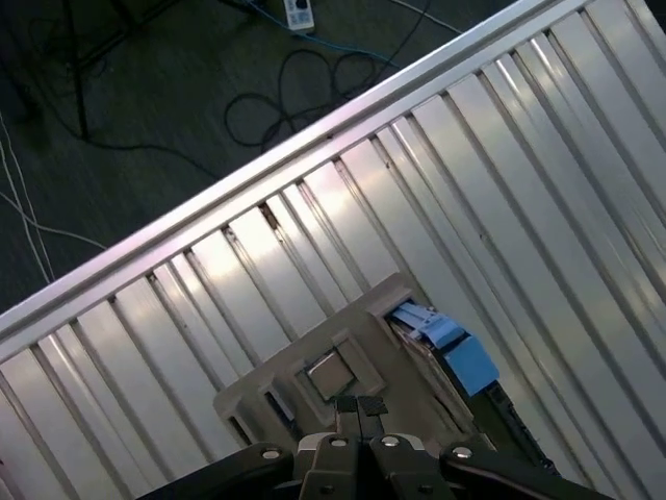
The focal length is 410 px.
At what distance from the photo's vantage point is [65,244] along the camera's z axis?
1186 mm

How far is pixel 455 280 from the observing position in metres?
0.380

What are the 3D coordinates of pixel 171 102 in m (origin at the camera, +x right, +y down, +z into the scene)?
(-0.472, -0.452, 1.206)

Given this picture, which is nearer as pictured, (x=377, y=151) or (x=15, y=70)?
(x=377, y=151)

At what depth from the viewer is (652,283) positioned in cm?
38.8

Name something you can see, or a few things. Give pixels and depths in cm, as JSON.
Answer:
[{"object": "disk", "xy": [458, 359], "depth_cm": 21.8}]

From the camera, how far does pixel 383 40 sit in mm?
1245

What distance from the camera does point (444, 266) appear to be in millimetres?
380

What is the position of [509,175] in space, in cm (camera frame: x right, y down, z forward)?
(16.7, -7.6, 38.6)

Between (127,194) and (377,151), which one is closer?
(377,151)

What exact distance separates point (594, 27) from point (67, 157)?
1303 mm

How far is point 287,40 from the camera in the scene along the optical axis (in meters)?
1.227

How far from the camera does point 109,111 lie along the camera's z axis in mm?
1199

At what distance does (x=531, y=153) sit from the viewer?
388mm

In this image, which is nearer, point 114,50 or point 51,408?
point 51,408

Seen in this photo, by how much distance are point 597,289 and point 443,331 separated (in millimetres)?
256

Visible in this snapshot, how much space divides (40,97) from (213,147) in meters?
0.527

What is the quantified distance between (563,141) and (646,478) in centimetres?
32.6
